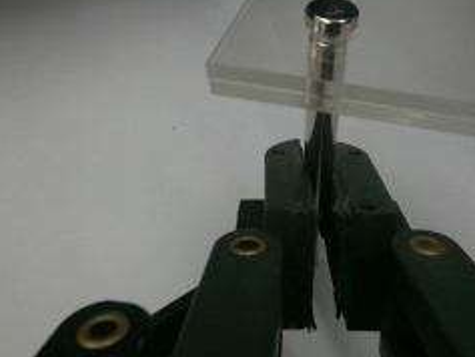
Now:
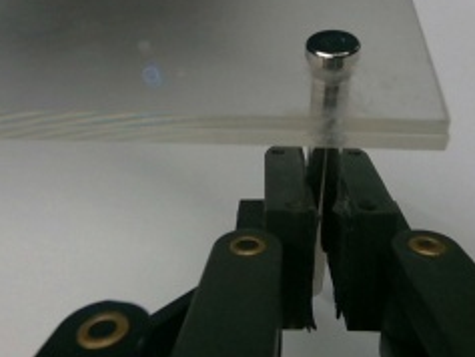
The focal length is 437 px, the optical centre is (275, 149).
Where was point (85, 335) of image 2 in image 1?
on the gripper
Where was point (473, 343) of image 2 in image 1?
on the gripper
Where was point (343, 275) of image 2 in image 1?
on the gripper
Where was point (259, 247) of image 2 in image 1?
on the gripper
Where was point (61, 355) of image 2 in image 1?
on the gripper
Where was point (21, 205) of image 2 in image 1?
out of view
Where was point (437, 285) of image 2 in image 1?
on the gripper
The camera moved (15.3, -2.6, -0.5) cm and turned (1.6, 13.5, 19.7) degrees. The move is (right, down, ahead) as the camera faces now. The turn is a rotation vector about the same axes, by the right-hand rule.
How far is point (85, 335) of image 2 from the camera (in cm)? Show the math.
Match in image 1: it moves with the camera, so can't triangulate
Depth by eye ≈ 5.2 cm
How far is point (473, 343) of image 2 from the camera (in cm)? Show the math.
Match in image 1: it moves with the camera, so can't triangulate
Depth by eye ≈ 4.8 cm
